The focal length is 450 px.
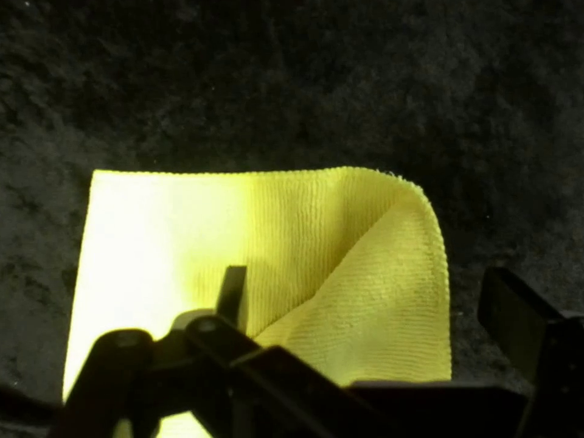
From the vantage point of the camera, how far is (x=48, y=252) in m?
0.190

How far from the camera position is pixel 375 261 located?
157mm

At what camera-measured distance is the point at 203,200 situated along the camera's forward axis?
17.3cm

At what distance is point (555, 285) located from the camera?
0.650ft

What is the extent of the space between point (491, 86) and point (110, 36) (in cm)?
15.0

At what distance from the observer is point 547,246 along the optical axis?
19.4 cm

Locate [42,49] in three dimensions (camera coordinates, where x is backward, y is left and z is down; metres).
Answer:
(-0.172, 0.097, -0.066)

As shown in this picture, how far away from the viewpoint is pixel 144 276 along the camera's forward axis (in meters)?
0.175

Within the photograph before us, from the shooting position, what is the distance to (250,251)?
17.6 centimetres

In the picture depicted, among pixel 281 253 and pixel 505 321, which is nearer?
pixel 505 321

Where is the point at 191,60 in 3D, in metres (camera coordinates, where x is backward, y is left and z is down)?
(-0.174, 0.040, -0.062)

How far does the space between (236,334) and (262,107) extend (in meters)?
0.100

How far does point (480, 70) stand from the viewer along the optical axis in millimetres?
177

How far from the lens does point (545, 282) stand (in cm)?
19.8

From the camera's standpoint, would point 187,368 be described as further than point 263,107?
No

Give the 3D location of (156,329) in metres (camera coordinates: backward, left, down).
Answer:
(-0.178, 0.055, 0.044)

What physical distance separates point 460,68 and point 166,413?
0.160 meters

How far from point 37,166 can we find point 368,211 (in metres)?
0.136

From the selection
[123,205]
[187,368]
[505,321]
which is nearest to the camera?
[187,368]

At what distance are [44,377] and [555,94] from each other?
0.824ft

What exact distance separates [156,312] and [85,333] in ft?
0.096

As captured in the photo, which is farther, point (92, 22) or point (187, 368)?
point (92, 22)

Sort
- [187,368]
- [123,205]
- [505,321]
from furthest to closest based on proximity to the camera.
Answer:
1. [123,205]
2. [505,321]
3. [187,368]
